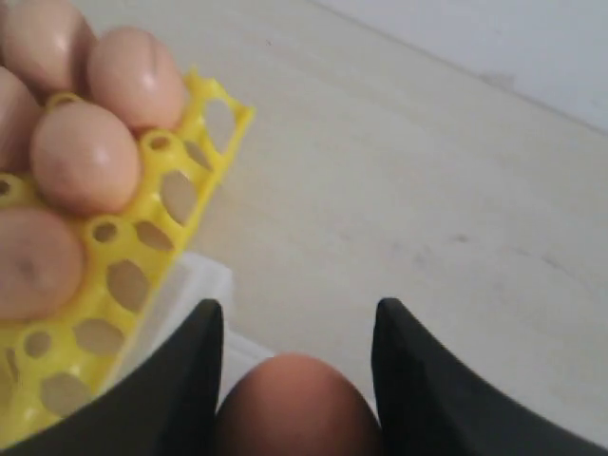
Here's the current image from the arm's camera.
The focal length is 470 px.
Operator: How far from the camera would you say the point at (85, 229) is?
Robot: 20.0 cm.
Operator: The point at (56, 149) and the point at (389, 258): which of them is farther from the lens?
Robot: The point at (389, 258).
Operator: What's the distance to the point at (606, 293) from the camera position?
Robot: 24.2 cm.
